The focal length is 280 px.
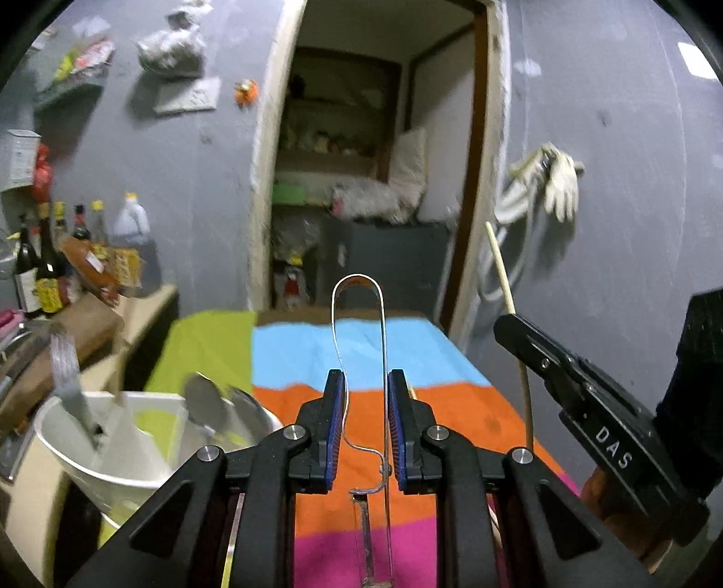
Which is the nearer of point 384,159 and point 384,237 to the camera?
point 384,237

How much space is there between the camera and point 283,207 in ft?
5.94

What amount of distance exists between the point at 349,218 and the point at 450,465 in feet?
4.09

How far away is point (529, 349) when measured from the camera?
127mm

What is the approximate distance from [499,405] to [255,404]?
1.137 feet

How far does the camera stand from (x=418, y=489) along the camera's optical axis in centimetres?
6.5

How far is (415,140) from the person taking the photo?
148.2cm

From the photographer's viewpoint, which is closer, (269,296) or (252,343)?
(252,343)

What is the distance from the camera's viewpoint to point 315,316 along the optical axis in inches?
21.25

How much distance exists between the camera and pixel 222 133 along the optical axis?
554mm

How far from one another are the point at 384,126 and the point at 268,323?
6.135ft

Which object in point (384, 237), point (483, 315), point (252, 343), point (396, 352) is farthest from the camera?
point (384, 237)

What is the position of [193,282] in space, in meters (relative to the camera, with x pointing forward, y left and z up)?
(0.662, 0.448, 0.034)

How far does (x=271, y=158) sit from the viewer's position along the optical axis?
65.1 centimetres

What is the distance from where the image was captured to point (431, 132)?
55.60 inches

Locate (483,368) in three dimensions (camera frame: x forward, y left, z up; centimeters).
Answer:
(103.3, -49.0, -29.4)

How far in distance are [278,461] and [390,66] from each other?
2.36 metres

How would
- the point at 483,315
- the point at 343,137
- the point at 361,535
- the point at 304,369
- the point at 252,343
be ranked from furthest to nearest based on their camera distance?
the point at 343,137, the point at 483,315, the point at 252,343, the point at 304,369, the point at 361,535

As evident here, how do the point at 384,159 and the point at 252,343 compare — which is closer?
the point at 252,343

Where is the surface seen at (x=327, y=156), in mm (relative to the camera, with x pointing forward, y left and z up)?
(1836, 242, 982)

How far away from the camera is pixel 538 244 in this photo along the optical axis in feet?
2.57

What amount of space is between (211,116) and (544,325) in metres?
1.12

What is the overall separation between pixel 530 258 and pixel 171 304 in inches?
43.44
